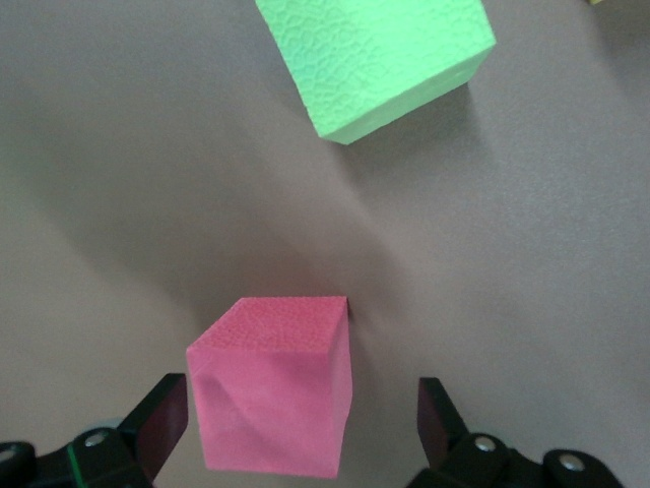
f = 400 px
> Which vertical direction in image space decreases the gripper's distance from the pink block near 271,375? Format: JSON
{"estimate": "up"}
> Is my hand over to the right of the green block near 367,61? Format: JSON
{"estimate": false}
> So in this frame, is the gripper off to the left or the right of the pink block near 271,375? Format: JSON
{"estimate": "right"}
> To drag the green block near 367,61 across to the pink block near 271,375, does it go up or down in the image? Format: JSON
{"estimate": "down"}
